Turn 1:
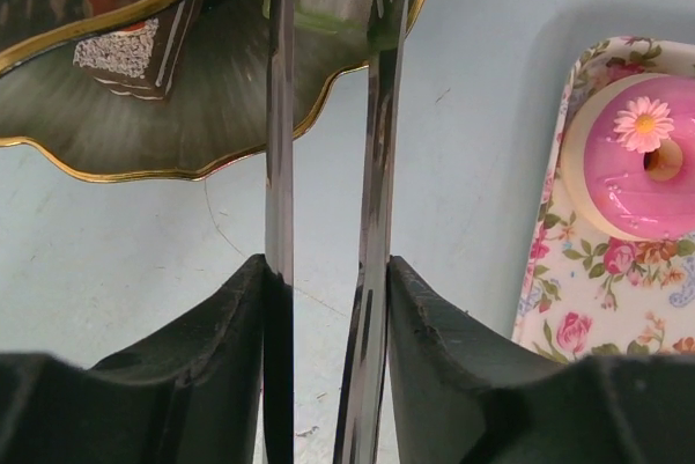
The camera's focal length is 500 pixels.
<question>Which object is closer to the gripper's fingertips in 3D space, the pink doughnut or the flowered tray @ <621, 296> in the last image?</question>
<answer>pink doughnut</answer>
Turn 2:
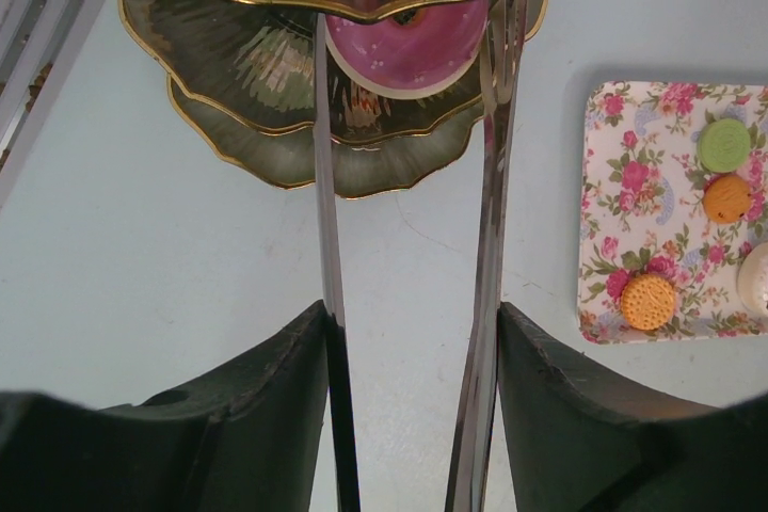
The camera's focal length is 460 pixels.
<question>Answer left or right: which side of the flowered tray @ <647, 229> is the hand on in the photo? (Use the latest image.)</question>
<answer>left</answer>
